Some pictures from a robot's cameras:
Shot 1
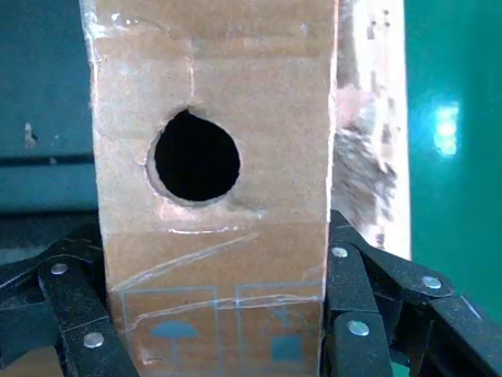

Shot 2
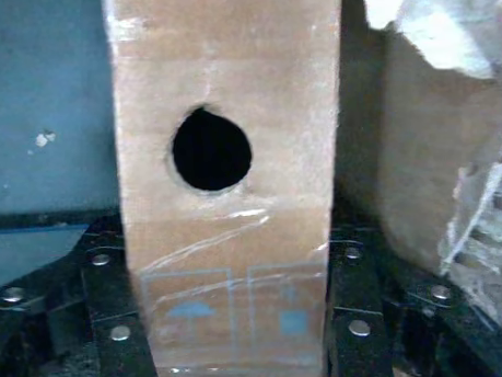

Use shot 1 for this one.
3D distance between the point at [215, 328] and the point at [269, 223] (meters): 0.027
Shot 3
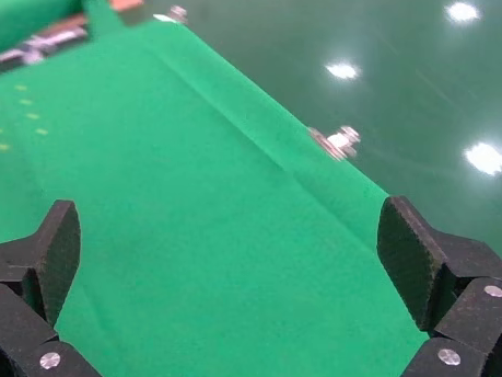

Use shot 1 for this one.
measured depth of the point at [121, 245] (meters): 0.099
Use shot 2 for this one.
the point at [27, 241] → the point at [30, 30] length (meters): 0.105
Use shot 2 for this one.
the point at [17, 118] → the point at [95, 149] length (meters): 0.042
